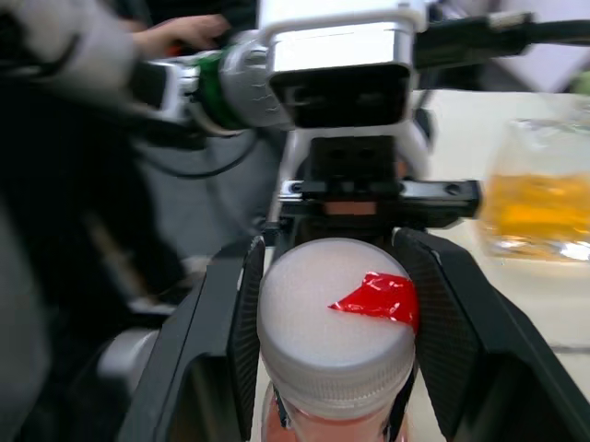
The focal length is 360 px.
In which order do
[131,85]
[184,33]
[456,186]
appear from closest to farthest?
[456,186] < [131,85] < [184,33]

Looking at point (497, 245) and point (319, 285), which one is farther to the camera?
point (497, 245)

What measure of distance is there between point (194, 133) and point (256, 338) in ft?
0.836

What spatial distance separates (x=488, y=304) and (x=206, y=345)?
1.95 inches

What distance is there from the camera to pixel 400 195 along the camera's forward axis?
133 millimetres

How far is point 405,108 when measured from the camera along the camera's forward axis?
0.108 meters

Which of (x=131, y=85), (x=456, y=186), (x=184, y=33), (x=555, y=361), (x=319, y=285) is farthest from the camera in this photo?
(x=184, y=33)

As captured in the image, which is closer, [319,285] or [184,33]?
[319,285]

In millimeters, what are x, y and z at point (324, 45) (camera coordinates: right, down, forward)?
(7, -42, 89)

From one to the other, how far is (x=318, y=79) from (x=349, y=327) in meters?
0.062

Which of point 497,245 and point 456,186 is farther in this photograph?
point 497,245

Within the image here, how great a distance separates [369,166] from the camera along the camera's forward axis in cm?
13.8

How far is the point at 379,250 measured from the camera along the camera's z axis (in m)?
0.088

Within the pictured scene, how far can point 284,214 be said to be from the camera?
0.147m

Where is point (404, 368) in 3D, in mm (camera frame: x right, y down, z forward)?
(24, 33, 78)

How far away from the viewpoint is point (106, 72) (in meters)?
0.252

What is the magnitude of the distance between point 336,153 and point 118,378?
346mm

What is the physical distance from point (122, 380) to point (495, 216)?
15.36 inches

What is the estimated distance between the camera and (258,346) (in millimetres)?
83

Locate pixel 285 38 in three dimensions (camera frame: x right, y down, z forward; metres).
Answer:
(-0.002, -0.046, 0.092)

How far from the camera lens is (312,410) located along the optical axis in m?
0.077

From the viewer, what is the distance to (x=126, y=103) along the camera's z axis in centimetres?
27.7
